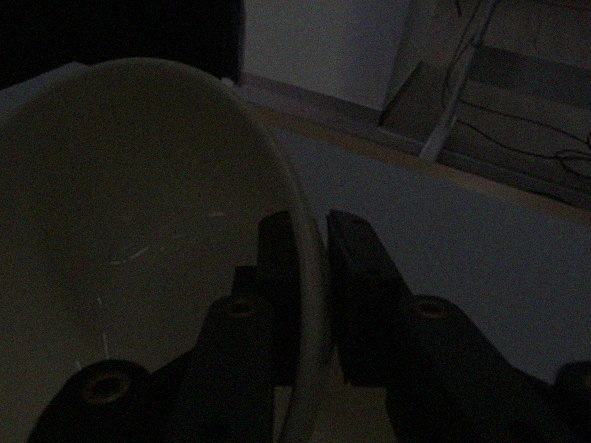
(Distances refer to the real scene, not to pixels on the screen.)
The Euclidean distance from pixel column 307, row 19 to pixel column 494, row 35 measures 2.14 metres.
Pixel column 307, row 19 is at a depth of 1.78 metres.
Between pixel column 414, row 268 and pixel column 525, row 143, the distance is 1.94 metres.
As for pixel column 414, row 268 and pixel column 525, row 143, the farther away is pixel column 525, row 143.
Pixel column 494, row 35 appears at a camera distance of 3.20 metres.
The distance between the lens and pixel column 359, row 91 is 1.88 metres.
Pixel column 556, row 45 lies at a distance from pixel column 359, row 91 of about 2.28 metres.
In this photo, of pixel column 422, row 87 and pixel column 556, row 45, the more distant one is pixel column 556, row 45.
